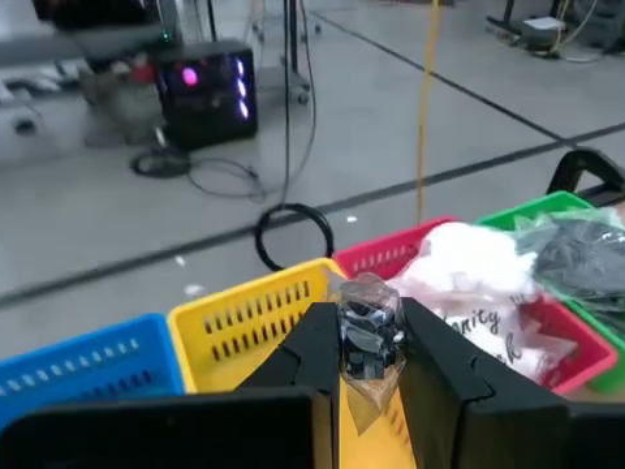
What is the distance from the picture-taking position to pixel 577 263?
278mm

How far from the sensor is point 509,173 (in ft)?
6.919

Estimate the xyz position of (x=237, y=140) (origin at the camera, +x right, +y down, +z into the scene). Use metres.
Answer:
(-0.421, -0.535, 2.416)

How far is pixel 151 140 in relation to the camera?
234.1 centimetres

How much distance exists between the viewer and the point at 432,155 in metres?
2.251

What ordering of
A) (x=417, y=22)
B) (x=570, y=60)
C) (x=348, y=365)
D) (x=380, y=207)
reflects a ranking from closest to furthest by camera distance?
(x=348, y=365) < (x=380, y=207) < (x=570, y=60) < (x=417, y=22)

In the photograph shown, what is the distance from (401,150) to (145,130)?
4.793 feet

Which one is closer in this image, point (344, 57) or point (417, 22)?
point (344, 57)

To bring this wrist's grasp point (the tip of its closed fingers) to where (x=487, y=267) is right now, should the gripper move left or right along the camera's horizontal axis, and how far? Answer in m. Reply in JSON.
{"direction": "right", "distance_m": 0.090}

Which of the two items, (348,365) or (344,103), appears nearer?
(348,365)

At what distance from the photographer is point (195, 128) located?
2.291m

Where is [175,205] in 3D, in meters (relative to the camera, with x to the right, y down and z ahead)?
(-0.610, -0.131, 1.910)

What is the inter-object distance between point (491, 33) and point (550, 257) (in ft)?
15.394

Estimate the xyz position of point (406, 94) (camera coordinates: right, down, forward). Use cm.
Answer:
(66.3, -98.0, 293.2)

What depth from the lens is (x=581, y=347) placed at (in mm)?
246

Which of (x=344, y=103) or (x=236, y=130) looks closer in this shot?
(x=236, y=130)

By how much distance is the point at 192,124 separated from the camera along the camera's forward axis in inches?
89.51

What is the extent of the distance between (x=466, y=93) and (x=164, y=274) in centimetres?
243.7

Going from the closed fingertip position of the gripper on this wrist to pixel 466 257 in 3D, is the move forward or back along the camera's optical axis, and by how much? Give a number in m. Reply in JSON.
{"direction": "forward", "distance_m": 0.142}

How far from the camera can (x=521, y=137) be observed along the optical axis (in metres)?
2.427

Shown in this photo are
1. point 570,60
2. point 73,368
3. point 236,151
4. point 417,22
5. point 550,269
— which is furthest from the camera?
point 417,22

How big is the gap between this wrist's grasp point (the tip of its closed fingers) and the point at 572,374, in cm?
18.9

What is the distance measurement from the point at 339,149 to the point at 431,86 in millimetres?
1190

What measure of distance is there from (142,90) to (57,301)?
1.479 meters

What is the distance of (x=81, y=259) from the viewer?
163.4 centimetres

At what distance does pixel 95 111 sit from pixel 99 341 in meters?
2.857

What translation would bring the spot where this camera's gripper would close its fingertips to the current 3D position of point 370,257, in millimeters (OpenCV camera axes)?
(28, -3, 201)
